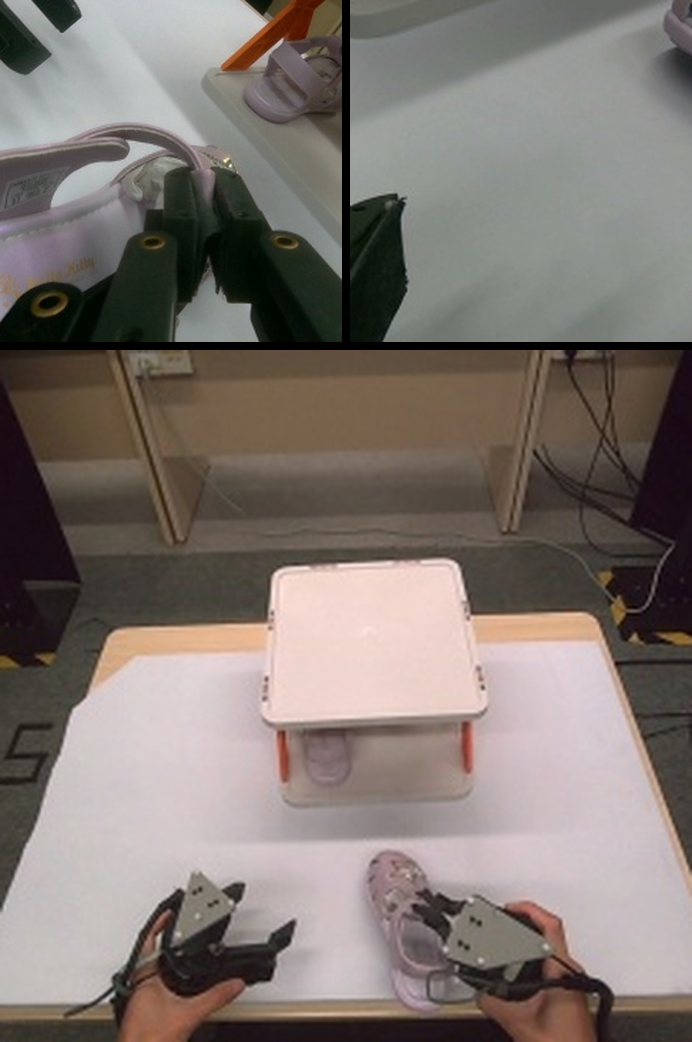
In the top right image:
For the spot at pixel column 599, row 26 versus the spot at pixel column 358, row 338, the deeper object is the spot at pixel column 599, row 26.
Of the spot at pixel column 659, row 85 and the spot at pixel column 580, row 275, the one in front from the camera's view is the spot at pixel column 580, row 275.
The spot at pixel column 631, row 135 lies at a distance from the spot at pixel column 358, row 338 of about 13.3 cm.
